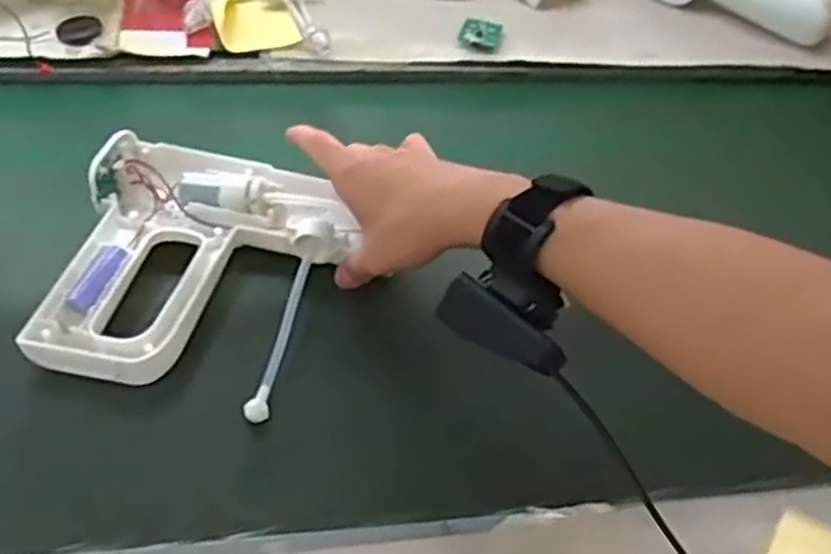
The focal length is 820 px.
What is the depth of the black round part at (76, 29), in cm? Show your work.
Opposite edges: (55, 30), (102, 30)
Real size: about 3.9 cm
Size in the image = 102 - 55 = 47 px
Depth = focal length * real size / size in the image = 820 * 3.9 / 47 = 68.0 cm
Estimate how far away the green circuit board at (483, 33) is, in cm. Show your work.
Opposite edges: (459, 29), (502, 40)
Real size: about 3.9 cm
Size in the image = sqrt((502 - 459)^2 + (40 - 29)^2) = 44 px
Depth = focal length * real size / size in the image = 820 * 3.9 / 44 = 72.7 cm
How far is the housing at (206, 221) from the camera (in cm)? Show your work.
Opposite edges: (88, 168), (359, 238)
Real size: about 18.1 cm
Size in the image = sqrt((359 - 88)^2 + (238 - 168)^2) = 280 px
Depth = focal length * real size / size in the image = 820 * 18.1 / 280 = 53.0 cm
